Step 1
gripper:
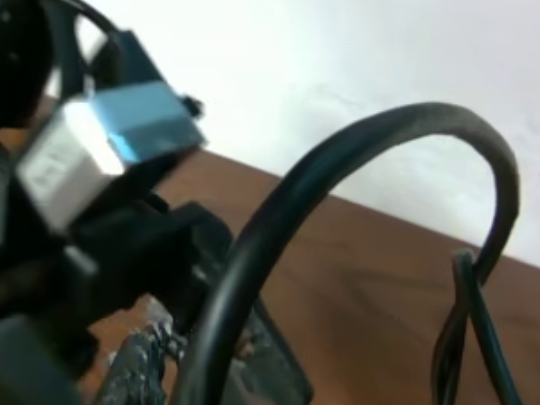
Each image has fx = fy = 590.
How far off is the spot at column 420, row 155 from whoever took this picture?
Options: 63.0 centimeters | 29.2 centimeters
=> 63.0 centimeters
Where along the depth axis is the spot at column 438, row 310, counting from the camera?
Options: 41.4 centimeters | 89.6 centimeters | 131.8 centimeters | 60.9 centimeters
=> 60.9 centimeters
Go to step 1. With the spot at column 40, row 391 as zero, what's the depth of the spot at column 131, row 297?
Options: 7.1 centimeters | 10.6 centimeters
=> 7.1 centimeters
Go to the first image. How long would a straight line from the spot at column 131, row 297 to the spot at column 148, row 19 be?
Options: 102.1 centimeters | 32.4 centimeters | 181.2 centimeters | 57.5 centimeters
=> 57.5 centimeters
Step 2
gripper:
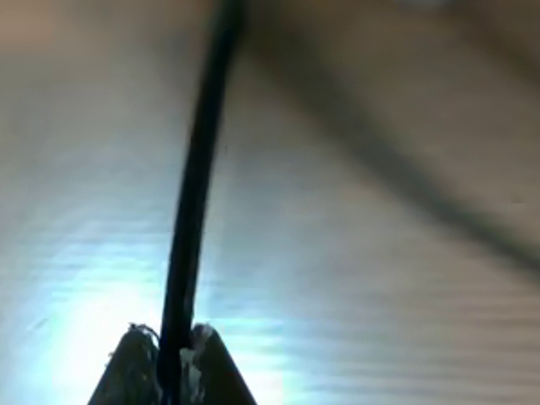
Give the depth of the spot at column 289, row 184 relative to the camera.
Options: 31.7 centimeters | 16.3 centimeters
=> 16.3 centimeters
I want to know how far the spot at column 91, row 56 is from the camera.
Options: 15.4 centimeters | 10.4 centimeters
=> 15.4 centimeters
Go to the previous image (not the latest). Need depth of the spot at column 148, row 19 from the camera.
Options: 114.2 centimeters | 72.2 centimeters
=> 72.2 centimeters
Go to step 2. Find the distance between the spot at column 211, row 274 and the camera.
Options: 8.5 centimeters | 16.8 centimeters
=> 16.8 centimeters
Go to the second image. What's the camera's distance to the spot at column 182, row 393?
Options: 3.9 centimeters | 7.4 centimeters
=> 7.4 centimeters
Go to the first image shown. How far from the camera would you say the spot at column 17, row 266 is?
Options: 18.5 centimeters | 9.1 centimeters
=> 18.5 centimeters
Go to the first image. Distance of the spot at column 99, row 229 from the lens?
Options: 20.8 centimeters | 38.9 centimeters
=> 20.8 centimeters
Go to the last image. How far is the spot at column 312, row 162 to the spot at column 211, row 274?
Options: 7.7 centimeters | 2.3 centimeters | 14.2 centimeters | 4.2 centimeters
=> 4.2 centimeters
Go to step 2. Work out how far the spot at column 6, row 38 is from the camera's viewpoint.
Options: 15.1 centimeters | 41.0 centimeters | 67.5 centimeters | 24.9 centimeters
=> 15.1 centimeters
